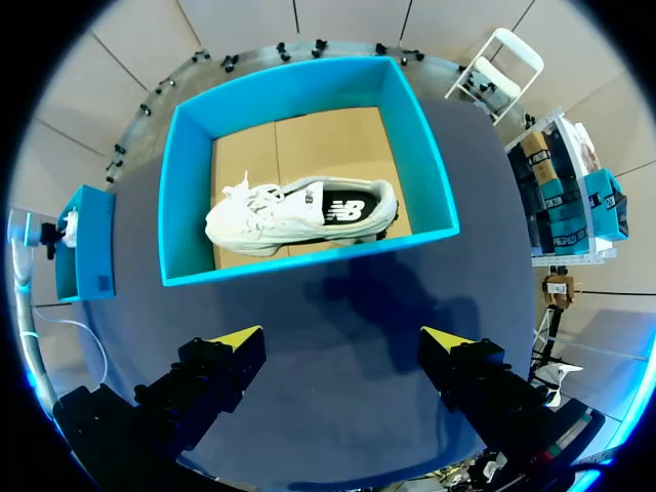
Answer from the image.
### In the real world, how wide is the white shoe?
About 8.0 centimetres across.

### Work out how far the white shoe is from the camera's viewpoint.
Around 24.4 centimetres.

